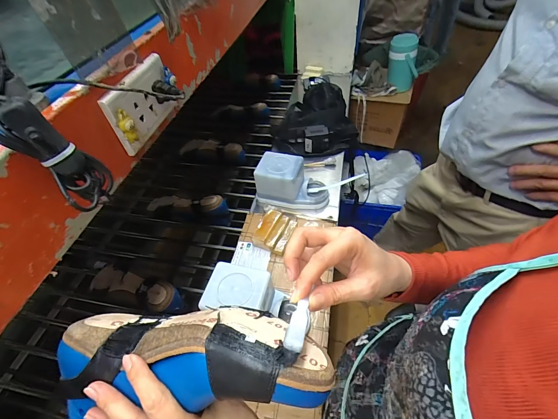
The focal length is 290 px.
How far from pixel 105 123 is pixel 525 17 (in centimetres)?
64.9

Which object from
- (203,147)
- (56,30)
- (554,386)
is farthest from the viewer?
(203,147)

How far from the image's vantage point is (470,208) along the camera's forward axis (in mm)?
665

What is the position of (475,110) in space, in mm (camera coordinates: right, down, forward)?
(371, -186, 538)

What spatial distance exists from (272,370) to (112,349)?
14.1 cm

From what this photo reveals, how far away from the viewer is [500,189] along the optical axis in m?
0.58

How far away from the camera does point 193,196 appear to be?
0.95m

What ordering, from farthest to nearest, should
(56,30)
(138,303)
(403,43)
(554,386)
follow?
1. (403,43)
2. (138,303)
3. (56,30)
4. (554,386)

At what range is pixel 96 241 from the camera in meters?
1.09

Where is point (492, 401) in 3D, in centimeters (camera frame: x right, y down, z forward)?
(12.8, 11.5, 17.1)

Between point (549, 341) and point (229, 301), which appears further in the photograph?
point (229, 301)

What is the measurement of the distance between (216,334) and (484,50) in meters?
2.90

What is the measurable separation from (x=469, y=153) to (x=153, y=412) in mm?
660

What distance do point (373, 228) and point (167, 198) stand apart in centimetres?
107.7

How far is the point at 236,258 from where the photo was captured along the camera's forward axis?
681 millimetres

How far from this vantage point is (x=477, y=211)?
2.143 feet

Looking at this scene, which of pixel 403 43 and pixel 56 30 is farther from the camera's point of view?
pixel 403 43

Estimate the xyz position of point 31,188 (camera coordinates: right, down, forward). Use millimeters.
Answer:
(-202, -17, 233)

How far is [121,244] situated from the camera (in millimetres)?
1134

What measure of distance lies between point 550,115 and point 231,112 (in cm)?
99.5

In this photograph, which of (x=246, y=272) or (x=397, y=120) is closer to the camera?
(x=246, y=272)

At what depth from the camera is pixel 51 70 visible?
305mm

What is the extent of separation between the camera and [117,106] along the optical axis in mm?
303
